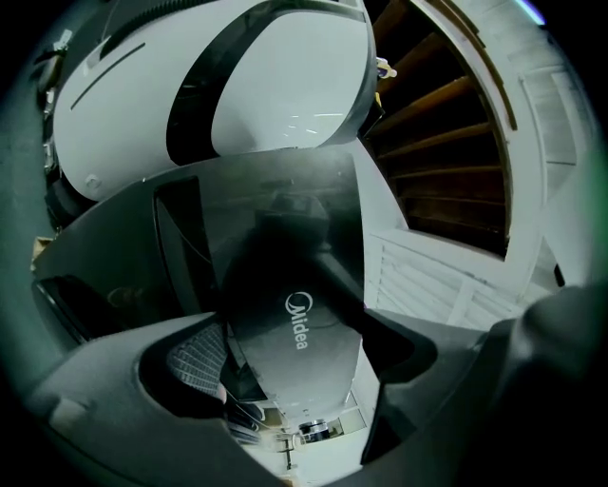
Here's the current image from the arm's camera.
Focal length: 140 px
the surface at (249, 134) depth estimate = 0.24 m
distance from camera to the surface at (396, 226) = 1.78 m
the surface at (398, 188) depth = 1.50 m
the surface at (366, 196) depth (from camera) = 1.55 m
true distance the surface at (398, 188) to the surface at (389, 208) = 0.27 m
